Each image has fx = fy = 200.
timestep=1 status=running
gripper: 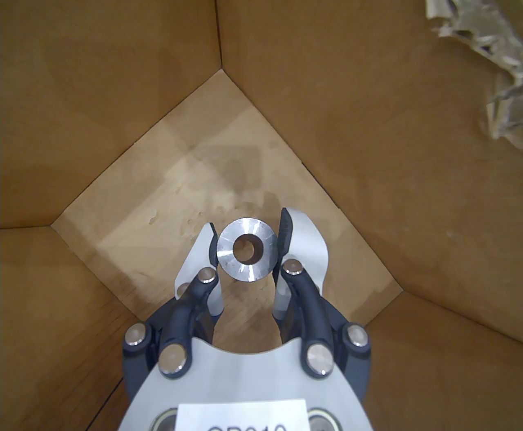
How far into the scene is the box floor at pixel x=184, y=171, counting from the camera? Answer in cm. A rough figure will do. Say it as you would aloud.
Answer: eighteen centimetres
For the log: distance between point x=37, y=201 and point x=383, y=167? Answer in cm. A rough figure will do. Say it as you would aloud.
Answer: twenty-four centimetres
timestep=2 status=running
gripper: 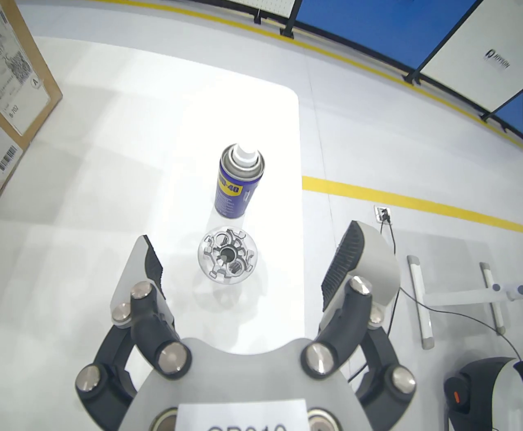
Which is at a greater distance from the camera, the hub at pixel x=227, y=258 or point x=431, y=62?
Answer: point x=431, y=62
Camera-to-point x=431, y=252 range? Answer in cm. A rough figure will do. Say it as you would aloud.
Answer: one hundred thirteen centimetres
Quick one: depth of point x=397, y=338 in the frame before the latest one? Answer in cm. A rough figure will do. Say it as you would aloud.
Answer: eighteen centimetres
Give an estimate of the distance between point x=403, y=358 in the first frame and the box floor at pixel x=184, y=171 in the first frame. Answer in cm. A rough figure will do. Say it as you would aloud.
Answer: twenty-six centimetres
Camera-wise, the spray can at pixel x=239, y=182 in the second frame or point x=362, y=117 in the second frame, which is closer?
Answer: the spray can at pixel x=239, y=182 in the second frame
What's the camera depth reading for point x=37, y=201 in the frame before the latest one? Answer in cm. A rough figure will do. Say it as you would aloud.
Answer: fourteen centimetres
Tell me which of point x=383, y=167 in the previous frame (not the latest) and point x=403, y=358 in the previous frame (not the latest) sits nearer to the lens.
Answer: point x=383, y=167 in the previous frame (not the latest)
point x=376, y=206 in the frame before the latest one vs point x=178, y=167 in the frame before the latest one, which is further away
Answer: point x=178, y=167 in the frame before the latest one
